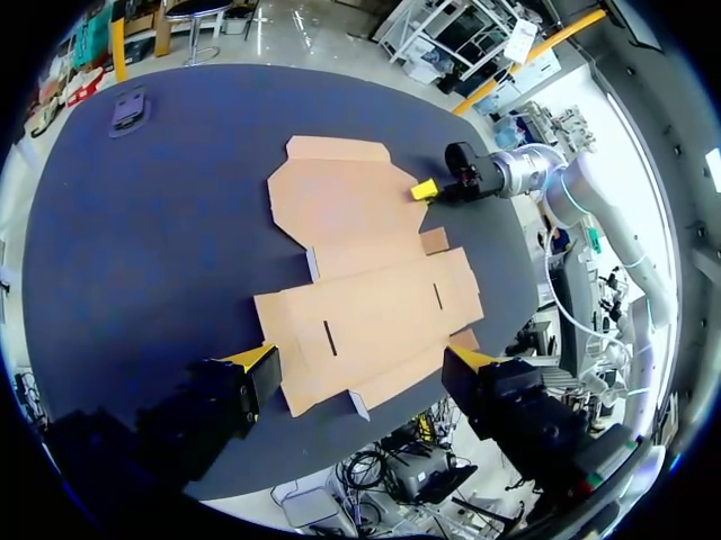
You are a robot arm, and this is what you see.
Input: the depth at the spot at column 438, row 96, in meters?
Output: about 2.38 m
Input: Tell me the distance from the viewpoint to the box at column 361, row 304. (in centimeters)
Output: about 30 cm
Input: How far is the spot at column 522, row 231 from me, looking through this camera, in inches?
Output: about 25 in
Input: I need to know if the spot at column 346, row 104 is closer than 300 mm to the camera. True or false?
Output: false
